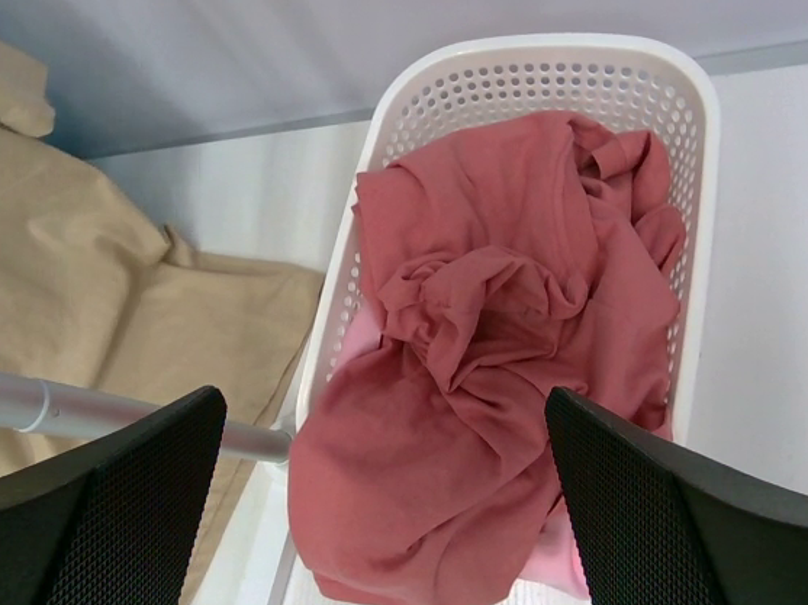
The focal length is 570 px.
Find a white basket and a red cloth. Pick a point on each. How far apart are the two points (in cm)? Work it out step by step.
White basket: pixel (546, 63), depth ≈ 41.3 cm
Red cloth: pixel (488, 354), depth ≈ 36.4 cm
Offset across the image ≈ 21.7 cm
Depth offset = 41.3 - 36.4 = 4.9 cm
Distance = √(offset across the image² + depth offset²) = √(21.7² + 4.9²) = 22.2 cm
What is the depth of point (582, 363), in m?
0.348
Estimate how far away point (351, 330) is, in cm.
41.5
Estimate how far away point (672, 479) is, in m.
0.086
